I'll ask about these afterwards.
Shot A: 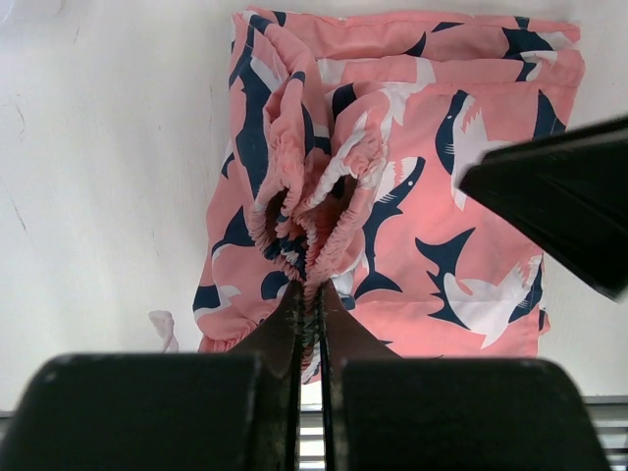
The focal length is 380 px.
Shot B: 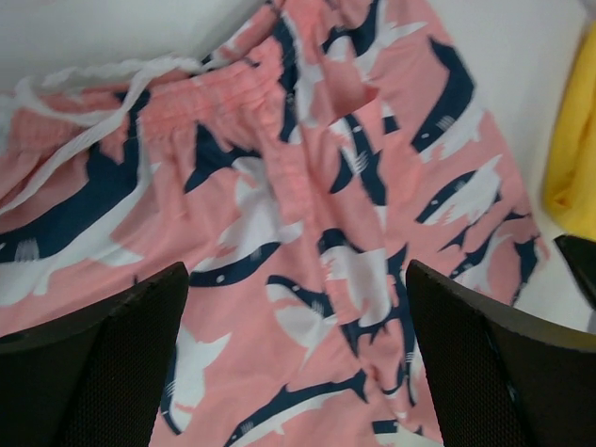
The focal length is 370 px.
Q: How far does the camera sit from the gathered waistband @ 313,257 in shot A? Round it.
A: About 14 cm.
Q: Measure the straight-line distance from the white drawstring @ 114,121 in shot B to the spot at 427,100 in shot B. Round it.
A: They're about 25 cm apart.
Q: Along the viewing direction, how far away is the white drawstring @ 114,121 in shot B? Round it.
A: Its depth is about 19 cm.
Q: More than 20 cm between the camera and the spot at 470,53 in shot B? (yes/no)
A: yes
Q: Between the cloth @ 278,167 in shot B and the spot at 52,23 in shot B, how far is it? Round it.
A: Estimated: 15 cm.
